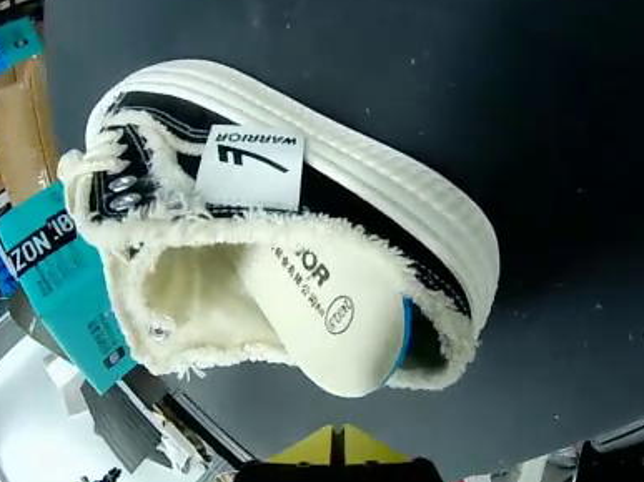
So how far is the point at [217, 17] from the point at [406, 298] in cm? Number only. 16.5
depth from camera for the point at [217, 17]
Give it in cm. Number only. 15.0
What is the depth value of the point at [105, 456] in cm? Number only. 215.4
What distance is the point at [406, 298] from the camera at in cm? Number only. 10.4
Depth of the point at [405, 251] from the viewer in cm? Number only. 10.4
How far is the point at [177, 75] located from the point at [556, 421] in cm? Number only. 27.0
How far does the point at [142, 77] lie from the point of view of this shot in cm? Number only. 15.5
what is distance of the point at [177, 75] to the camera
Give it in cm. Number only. 15.1
